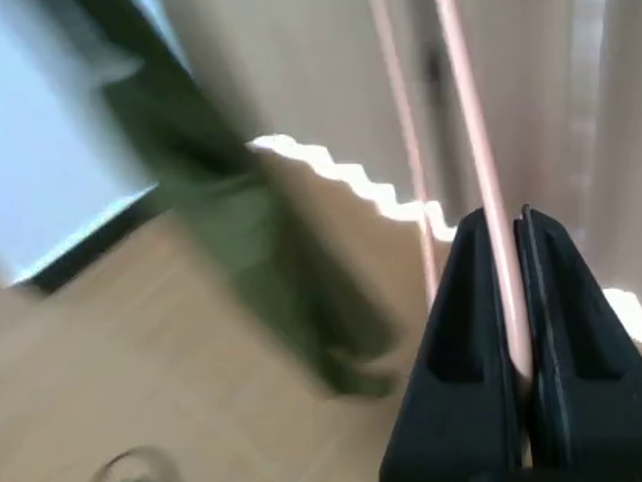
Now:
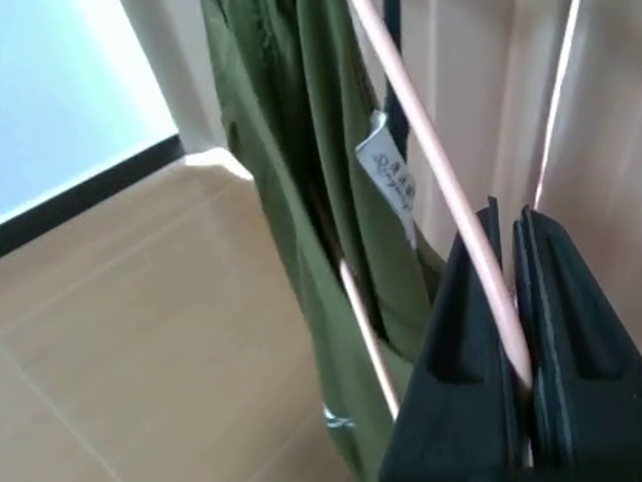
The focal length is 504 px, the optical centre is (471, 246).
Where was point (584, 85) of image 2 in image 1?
[615, 3]
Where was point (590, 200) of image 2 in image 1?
[635, 123]
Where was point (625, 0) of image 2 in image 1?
out of view
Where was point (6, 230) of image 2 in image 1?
[106, 229]
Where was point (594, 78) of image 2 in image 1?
out of view
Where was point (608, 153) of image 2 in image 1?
out of view
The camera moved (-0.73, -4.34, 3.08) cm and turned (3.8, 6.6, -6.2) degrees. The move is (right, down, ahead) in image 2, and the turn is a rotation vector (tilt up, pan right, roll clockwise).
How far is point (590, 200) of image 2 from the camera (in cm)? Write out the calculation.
In image 1: (635, 123)
Lens distortion: small
Without the rotation = (635, 123) rotated by (-3.8, -6.6, 6.2) degrees = (581, 176)
Parallax in y = 176 - 200 = -24 px
Pixels from centre = 176 - 246 = -70 px
Depth = (focal length × move down - pixels from centre × move ahead) / parallax = (504 × (-4.34) - (-70) × 3.08) / (-24) = (-2187.36 - (-215.6)) / (-24) = -1971.76 / (-24) = 82.2 cm
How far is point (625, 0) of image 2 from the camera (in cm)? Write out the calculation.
In image 1: out of view, so can't triangulate
Estimated depth ≈ 58.1 cm
